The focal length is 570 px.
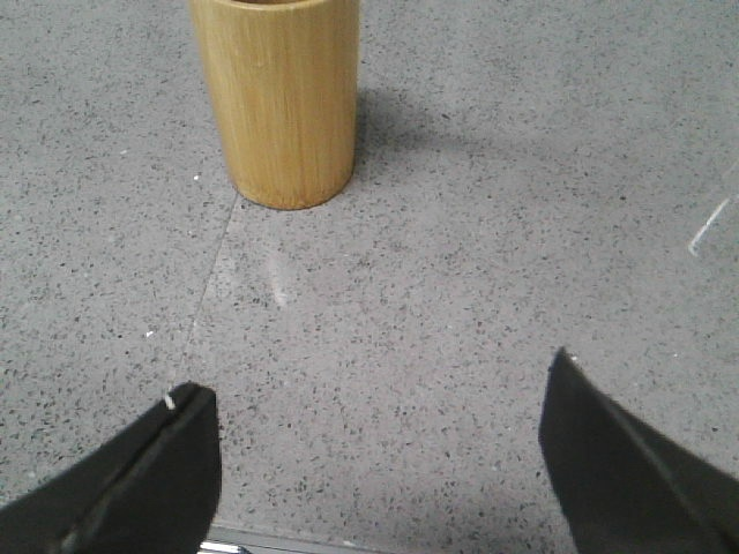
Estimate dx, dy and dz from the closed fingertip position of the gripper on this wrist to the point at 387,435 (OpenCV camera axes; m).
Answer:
(0.007, 0.050, 0.153)

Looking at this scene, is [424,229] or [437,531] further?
[424,229]

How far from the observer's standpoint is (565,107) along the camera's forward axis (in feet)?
1.316

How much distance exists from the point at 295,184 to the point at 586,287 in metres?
0.173

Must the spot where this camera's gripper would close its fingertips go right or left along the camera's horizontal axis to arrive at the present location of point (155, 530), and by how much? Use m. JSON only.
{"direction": "left", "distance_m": 0.035}

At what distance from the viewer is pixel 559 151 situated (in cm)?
37.7

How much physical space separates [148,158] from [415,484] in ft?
0.832

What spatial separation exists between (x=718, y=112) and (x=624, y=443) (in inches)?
15.90

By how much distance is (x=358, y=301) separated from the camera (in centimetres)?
30.9

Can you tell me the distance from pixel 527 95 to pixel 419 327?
206mm

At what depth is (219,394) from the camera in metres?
0.279

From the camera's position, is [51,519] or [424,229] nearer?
[51,519]

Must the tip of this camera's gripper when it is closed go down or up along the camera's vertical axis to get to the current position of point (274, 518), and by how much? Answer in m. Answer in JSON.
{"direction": "down", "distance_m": 0.079}

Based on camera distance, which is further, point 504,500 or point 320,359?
point 320,359

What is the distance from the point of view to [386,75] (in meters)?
0.416

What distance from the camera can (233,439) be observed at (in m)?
0.267

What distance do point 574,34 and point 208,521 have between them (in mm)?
453

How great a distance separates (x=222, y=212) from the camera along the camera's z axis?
0.341 meters

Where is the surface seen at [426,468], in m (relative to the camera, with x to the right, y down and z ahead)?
(0.028, 0.094, 0.262)

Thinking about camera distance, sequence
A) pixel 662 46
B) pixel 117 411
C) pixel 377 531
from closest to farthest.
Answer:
pixel 377 531
pixel 117 411
pixel 662 46

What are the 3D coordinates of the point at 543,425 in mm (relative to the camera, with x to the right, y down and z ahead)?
(35, 32, 114)

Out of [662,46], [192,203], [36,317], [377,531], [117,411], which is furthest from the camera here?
[662,46]

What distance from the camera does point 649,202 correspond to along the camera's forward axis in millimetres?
354

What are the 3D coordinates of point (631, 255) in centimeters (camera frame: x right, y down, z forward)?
(15.4, -0.5, 33.2)

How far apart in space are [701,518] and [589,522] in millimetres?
32

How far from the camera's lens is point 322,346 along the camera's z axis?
29.4cm

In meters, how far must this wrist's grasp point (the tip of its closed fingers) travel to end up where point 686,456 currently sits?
0.055
